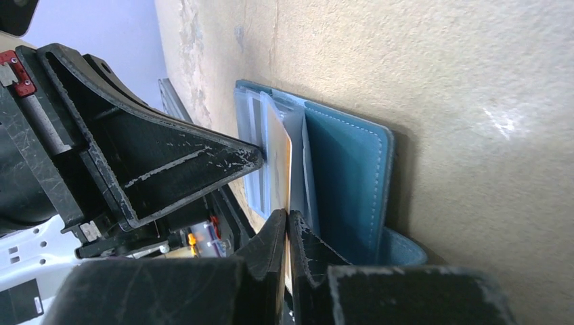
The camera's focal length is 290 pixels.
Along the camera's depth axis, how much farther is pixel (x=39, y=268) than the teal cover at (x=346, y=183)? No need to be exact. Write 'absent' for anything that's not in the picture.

18 centimetres.

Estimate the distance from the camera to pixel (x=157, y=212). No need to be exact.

16 centimetres.

